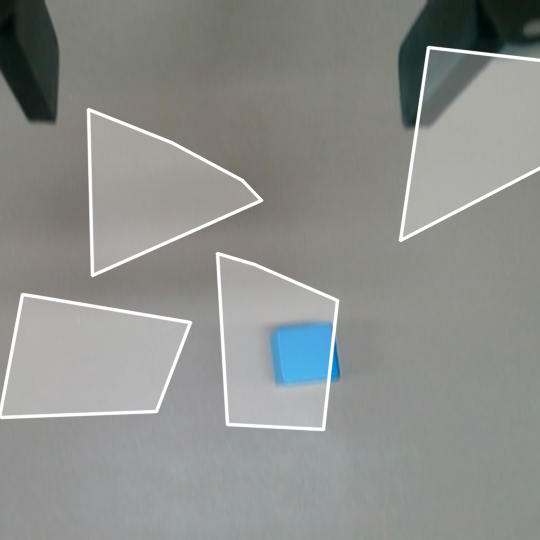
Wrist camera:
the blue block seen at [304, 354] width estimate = 5.6 cm
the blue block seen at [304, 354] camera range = 50.9 cm
